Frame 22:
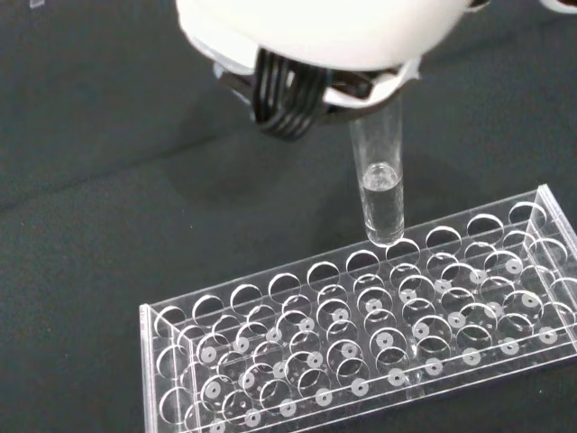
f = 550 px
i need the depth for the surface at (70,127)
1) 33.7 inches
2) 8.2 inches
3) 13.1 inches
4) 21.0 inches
4
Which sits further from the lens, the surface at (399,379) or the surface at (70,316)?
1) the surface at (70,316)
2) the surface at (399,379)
1
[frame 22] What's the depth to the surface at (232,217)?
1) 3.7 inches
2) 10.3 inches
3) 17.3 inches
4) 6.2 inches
3
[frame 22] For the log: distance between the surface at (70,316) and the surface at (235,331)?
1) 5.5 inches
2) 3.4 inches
1
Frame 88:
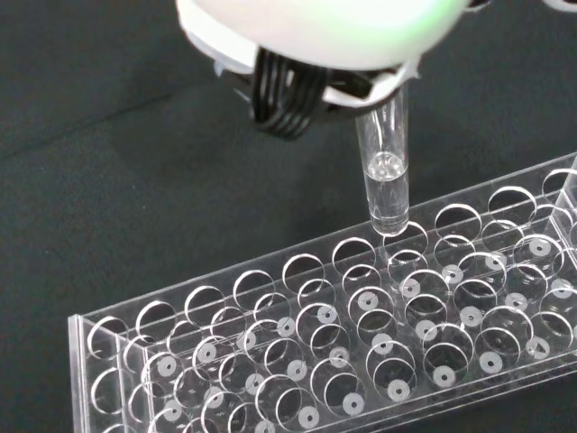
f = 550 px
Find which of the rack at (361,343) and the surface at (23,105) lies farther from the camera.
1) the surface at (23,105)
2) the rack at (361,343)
1
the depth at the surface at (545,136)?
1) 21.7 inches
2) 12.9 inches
2
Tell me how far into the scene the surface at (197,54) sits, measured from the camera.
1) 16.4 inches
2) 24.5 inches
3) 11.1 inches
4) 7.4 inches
1
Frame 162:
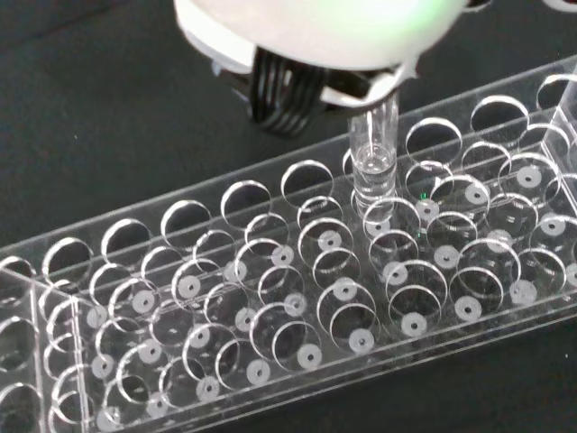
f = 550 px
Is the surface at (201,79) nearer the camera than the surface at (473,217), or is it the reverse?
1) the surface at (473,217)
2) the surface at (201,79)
1
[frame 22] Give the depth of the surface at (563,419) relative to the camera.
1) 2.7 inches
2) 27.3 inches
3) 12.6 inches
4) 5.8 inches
3
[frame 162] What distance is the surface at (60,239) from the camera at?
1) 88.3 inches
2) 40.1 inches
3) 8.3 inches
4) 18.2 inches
3
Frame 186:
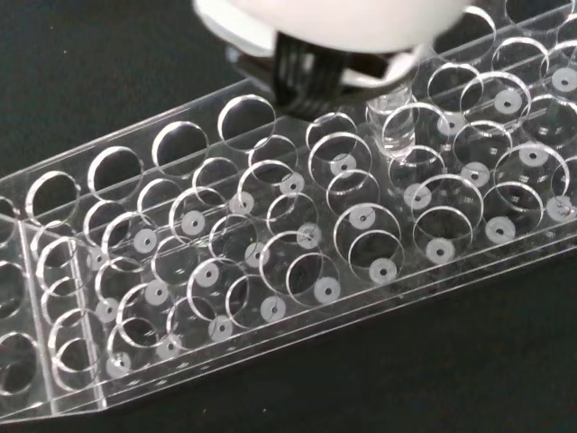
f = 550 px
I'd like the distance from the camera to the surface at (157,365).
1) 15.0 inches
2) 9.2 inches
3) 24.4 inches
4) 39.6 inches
2
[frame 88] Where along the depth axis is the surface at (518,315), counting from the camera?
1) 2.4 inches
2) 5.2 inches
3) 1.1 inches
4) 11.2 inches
4
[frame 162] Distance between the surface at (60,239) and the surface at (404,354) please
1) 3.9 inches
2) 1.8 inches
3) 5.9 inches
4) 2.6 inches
3
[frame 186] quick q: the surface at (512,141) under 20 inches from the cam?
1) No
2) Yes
2
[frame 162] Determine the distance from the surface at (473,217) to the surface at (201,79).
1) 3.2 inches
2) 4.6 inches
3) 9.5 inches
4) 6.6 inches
4
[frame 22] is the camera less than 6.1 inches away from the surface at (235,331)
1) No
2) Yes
1
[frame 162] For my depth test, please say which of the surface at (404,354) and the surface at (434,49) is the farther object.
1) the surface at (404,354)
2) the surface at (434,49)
2
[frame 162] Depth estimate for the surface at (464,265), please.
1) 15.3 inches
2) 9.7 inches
2
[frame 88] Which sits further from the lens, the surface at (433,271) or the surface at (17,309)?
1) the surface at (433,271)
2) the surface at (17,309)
2
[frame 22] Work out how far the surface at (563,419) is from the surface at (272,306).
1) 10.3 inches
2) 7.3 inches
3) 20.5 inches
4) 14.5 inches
2
